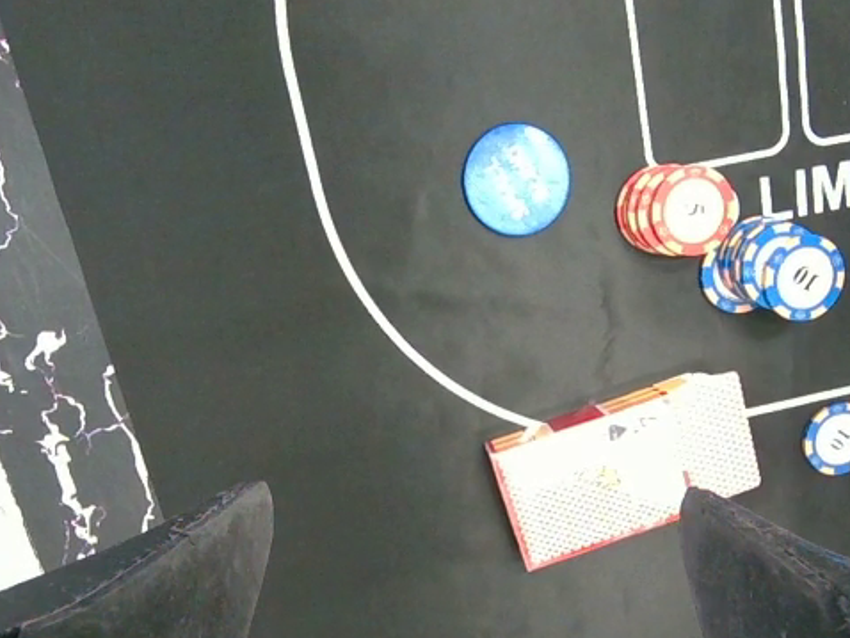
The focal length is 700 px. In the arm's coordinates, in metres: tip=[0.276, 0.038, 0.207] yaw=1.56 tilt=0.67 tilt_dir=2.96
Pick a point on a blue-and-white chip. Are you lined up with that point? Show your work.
Blue-and-white chip: pixel (838, 443)
Going straight down, the gripper lands at: (426, 368)
Offset right in the picture ≈ 0.218 m
Offset up in the picture ≈ -0.042 m
Picture right, in the arm's axes = (cos(yaw), sin(yaw)) = (cos(1.56), sin(1.56)) = (0.011, 1.000)
Picture up, in the arm's axes = (-sin(yaw), cos(yaw)) = (-1.000, 0.011)
Move = offset right * picture right + offset up * picture up = 0.218 * (0.011, 1.000) + (-0.042) * (-1.000, 0.011) = (0.044, 0.218) m
Goal = tip + move = (0.276, 0.038) + (0.044, 0.218) = (0.320, 0.256) m
Distance to move = sqrt(0.044^2 + 0.218^2) = 0.222 m
Lined up (within 0.02 m)? 0.222 >= 0.02, so no
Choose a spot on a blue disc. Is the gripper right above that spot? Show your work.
Blue disc: pixel (518, 173)
Going straight down, the gripper lands at: (426, 368)
Offset right in the picture ≈ 0.042 m
Offset up in the picture ≈ 0.089 m
Picture right, in the arm's axes = (cos(yaw), sin(yaw)) = (cos(1.56), sin(1.56)) = (0.011, 1.000)
Picture up, in the arm's axes = (-sin(yaw), cos(yaw)) = (-1.000, 0.011)
Move = offset right * picture right + offset up * picture up = 0.042 * (0.011, 1.000) + 0.089 * (-1.000, 0.011) = (-0.089, 0.043) m
Goal = tip + move = (0.276, 0.038) + (-0.089, 0.043) = (0.187, 0.081) m
Distance to move = sqrt((-0.089)^2 + 0.043^2) = 0.099 m
Lined up (within 0.02 m)? 0.099 >= 0.02, so no
